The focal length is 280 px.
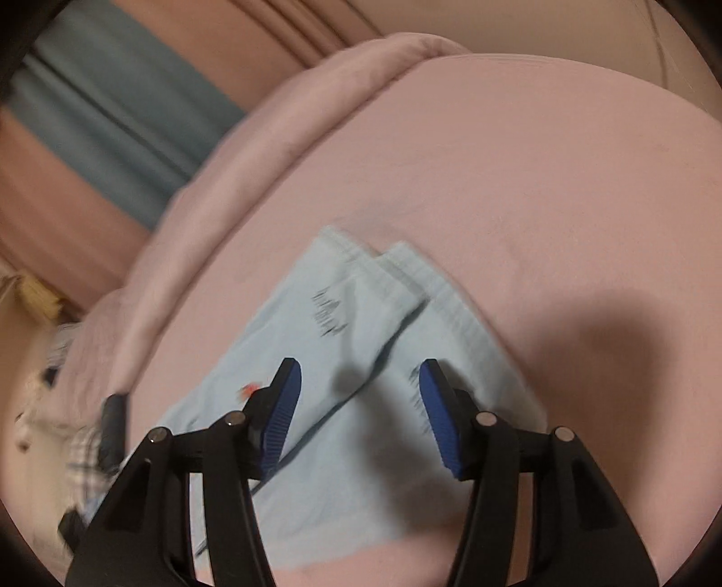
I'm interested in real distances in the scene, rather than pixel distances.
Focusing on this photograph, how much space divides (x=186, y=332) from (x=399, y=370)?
1.439ft

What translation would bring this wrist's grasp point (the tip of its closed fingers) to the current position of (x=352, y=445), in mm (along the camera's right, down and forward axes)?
(-5, 58, 27)

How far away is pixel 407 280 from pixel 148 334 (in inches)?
25.70

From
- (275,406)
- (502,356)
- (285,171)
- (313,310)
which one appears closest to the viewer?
(275,406)

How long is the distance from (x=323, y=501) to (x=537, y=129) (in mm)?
330

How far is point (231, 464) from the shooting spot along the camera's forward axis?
0.189 feet

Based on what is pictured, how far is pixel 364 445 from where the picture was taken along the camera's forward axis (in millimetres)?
152

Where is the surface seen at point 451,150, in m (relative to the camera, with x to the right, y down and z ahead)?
(0.086, -0.135, 0.223)

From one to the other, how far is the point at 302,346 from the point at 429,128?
26.6 cm

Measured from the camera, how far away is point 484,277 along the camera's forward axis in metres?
0.15

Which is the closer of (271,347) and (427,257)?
(427,257)

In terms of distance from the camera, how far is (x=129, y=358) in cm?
54.2

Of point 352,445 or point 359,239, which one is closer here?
point 352,445

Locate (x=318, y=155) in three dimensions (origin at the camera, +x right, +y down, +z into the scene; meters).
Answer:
(-0.067, -0.233, 0.417)

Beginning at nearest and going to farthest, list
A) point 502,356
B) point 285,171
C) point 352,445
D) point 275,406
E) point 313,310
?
point 275,406
point 502,356
point 352,445
point 313,310
point 285,171

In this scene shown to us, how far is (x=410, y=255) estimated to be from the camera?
0.606ft

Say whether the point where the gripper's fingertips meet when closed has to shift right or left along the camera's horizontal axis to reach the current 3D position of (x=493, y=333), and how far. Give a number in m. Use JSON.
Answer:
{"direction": "right", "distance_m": 0.068}

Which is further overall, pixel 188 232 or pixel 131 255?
pixel 131 255

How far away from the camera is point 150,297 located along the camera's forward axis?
50.8 centimetres

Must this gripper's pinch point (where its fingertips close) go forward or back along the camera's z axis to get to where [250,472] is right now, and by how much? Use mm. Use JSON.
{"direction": "back", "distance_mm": 63}

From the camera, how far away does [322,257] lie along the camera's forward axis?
0.776 ft

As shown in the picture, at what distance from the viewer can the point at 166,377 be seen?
41.8 cm

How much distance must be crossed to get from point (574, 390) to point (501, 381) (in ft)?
0.12

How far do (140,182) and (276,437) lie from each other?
4.713 ft

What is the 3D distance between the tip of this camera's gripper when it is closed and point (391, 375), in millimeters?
42

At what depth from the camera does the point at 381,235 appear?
22.5 cm

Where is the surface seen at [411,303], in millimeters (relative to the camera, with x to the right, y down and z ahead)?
(31, 5, 162)
